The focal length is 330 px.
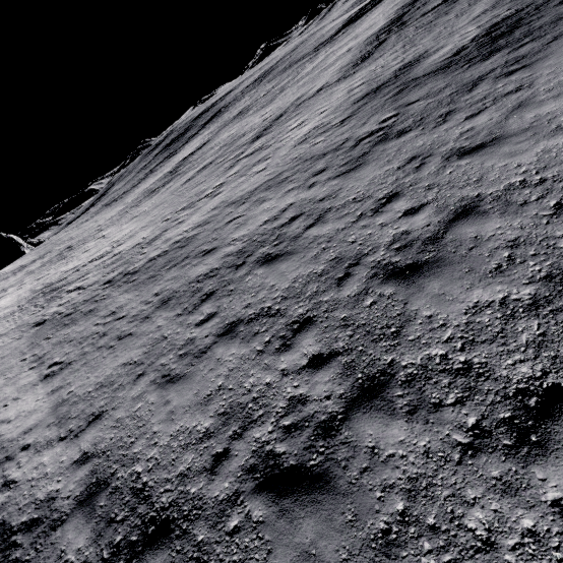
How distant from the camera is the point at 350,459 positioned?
14.3 ft

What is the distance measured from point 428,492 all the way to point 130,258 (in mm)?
17773

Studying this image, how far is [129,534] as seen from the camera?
545 centimetres

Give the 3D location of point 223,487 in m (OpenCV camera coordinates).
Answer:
(-0.90, 3.20, 5.11)

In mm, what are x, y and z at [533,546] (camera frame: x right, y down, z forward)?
(2348, 2467, 2906)

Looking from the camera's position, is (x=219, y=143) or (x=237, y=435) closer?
(x=237, y=435)

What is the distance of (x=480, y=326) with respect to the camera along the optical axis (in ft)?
15.1

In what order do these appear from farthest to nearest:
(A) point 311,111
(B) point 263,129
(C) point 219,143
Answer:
(C) point 219,143 → (B) point 263,129 → (A) point 311,111

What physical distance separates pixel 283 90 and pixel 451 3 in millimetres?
18798

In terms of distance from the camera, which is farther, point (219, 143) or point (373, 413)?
point (219, 143)

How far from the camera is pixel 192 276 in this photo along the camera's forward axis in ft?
37.8

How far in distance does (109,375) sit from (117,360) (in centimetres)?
54

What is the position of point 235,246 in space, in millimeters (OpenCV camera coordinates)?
(-1582, -1224, 11433)

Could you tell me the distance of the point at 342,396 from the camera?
5071 mm

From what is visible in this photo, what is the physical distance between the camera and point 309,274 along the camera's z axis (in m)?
7.78

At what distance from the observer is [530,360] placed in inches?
155

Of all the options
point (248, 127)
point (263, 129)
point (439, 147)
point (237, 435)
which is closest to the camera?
point (237, 435)

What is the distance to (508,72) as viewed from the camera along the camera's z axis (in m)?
9.43

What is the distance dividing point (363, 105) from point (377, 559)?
16447mm

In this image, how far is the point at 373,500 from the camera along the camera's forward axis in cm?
389

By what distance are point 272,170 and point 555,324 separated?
13696 mm

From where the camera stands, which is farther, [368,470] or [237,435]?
[237,435]

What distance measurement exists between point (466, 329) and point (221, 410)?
15.0 feet
